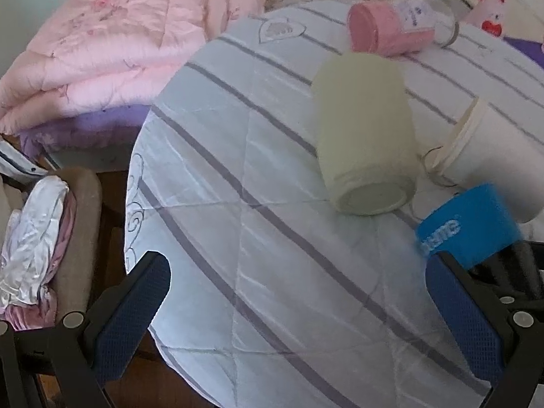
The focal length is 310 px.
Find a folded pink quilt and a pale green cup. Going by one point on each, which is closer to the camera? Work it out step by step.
Folded pink quilt: pixel (127, 35), depth ≈ 69.4 cm
Pale green cup: pixel (366, 136), depth ≈ 19.0 cm
Comparison: 19.0 < 69.4
Closer: pale green cup
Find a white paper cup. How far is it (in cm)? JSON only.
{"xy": [499, 161], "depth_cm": 18.5}
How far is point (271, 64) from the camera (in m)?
0.329
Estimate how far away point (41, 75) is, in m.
0.663
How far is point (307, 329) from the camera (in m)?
0.172
